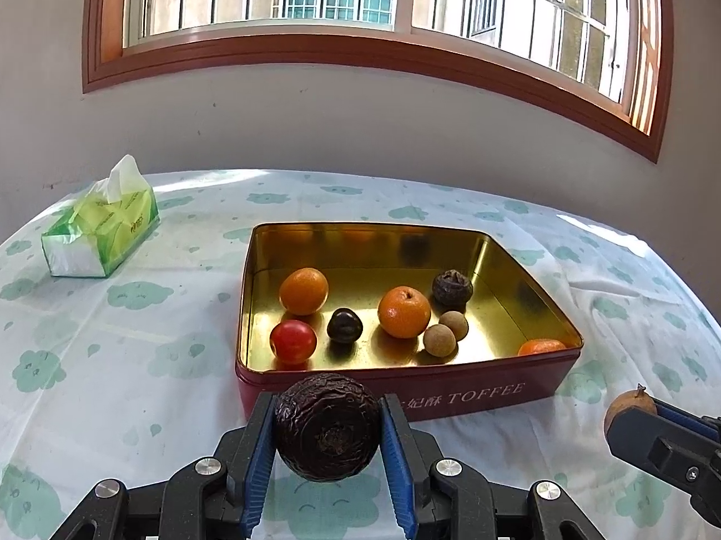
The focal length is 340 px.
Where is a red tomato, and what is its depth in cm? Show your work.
Pixel: (292, 341)
Edges: (269, 342), (316, 342)
Size in pixels = 316 - 269 = 47 px
Physical size: about 3.1 cm
Depth = focal length * physical size / size in pixels = 340 * 3.1 / 47 = 22.4 cm
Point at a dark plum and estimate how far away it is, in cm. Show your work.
Pixel: (343, 325)
Edges: (338, 344), (352, 310)
Size in pixels = sqrt((352 - 338)^2 + (344 - 310)^2) = 37 px
Physical size: about 2.6 cm
Depth = focal length * physical size / size in pixels = 340 * 2.6 / 37 = 23.9 cm
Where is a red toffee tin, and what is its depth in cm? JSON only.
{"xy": [437, 396], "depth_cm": 18.5}
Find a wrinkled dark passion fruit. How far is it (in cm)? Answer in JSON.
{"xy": [327, 434], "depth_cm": 10.1}
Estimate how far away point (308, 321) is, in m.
0.267
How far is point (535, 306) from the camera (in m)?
0.252
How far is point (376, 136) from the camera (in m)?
0.642
